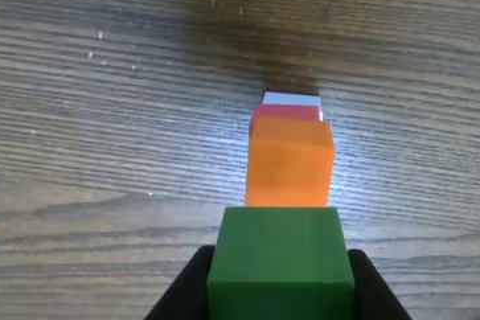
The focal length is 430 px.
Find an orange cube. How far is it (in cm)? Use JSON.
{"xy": [290, 161], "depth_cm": 12.8}
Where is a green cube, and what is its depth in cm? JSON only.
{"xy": [280, 274], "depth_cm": 7.8}
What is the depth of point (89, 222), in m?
0.232
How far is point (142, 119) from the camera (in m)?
0.211
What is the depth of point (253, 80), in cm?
20.2
